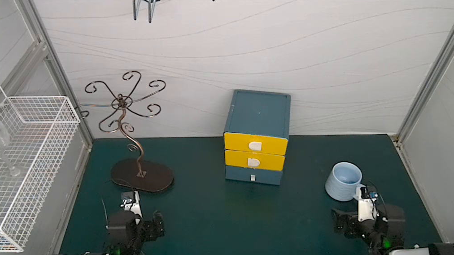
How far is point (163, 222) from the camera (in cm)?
88.7
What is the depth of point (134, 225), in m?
0.758
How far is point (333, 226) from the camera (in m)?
0.901
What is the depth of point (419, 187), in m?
1.161
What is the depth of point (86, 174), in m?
1.124
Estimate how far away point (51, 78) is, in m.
1.018
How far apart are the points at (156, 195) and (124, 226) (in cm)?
34.1
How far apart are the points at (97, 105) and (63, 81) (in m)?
0.254
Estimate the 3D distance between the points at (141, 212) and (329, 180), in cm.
58.8
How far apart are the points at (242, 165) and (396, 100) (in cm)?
60.2
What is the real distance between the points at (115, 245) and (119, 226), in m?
0.045
